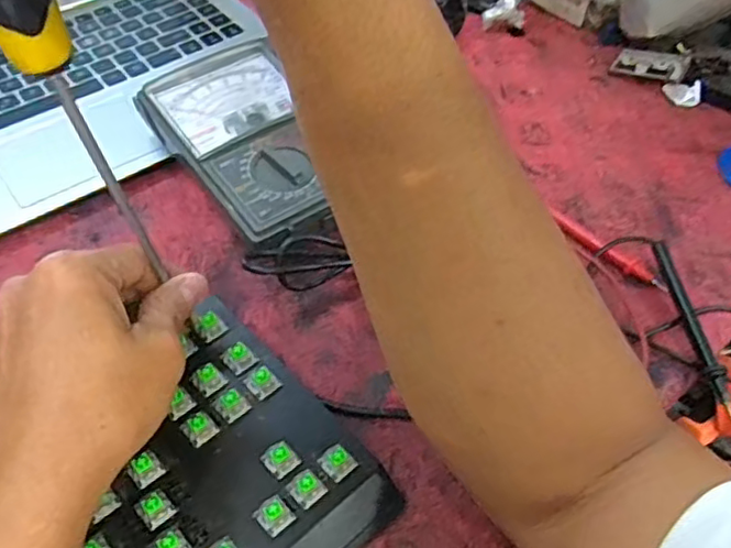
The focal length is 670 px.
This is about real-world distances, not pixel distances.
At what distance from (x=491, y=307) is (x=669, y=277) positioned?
22.5 cm

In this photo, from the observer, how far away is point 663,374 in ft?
1.20

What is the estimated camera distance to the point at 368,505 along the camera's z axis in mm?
303

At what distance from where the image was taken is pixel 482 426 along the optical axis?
0.24 meters

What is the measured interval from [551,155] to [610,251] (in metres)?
0.10

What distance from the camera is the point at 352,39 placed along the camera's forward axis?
0.17 metres

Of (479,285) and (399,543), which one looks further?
(399,543)

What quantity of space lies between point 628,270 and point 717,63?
226 millimetres

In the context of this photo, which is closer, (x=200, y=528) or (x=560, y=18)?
(x=200, y=528)

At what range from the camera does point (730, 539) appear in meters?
0.21

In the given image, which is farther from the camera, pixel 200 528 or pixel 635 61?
pixel 635 61

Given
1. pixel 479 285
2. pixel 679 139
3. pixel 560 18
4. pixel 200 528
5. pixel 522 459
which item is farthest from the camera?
pixel 560 18

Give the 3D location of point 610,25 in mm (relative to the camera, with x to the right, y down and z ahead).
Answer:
(203, -202, 579)

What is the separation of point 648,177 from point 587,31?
0.17m

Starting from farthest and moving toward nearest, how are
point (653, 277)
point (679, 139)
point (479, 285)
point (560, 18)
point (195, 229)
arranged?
point (560, 18) → point (679, 139) → point (195, 229) → point (653, 277) → point (479, 285)

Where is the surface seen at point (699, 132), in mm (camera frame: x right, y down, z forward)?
(249, -102, 512)

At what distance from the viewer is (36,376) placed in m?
0.24

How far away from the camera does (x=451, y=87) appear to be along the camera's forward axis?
0.605 ft

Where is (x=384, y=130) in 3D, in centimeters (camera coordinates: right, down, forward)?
(0.5, -3.8, 18.6)

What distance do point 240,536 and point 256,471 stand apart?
1.23 inches

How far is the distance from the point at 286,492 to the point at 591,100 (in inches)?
15.15

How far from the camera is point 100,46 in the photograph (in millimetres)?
548

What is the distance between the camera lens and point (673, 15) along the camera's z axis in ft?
1.71
